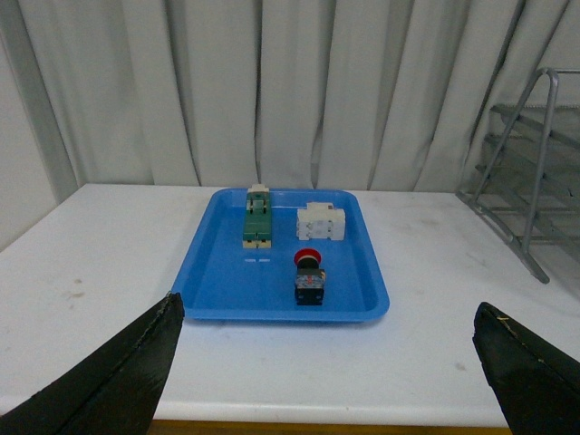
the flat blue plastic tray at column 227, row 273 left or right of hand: Left.
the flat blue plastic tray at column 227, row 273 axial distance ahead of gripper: 33 cm.
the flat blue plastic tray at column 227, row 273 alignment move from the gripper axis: 10 cm to the left / 25 cm down.
